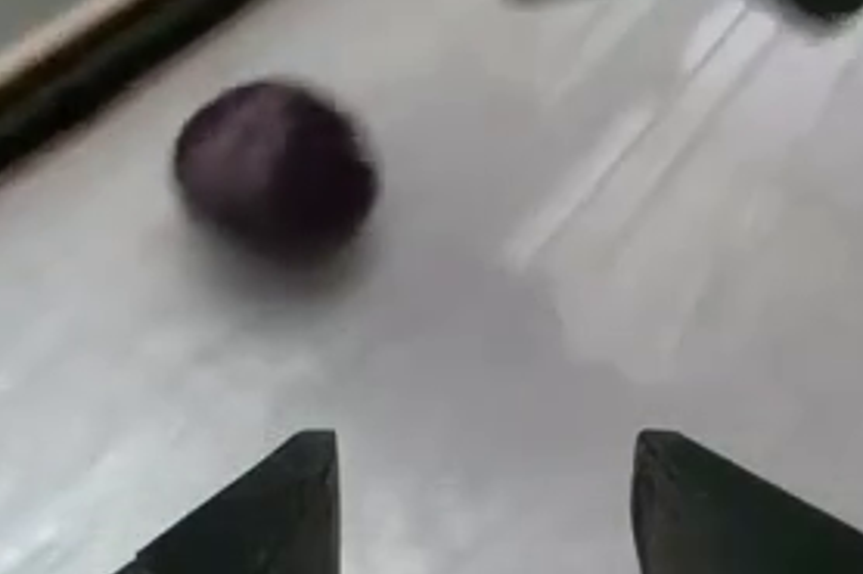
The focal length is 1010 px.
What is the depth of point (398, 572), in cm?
30.4
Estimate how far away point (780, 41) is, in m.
0.446
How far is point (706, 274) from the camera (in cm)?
37.4
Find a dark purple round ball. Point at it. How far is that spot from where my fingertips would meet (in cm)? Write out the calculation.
Where the fingertips would meet: at (488, 484), depth ≈ 11.0 cm
Dark purple round ball: at (271, 162), depth ≈ 31.7 cm
Forward = object depth - fingertip depth = 31.7 - 11.0 = 20.7 cm
Right of the fingertips ≈ -4.9 cm
Down from the fingertips ≈ -6.5 cm
Distance = sqrt(forward^2 + right^2 + down^2) = sqrt(20.7^2 + (-4.9)^2 + (-6.5)^2) = 22.2 cm
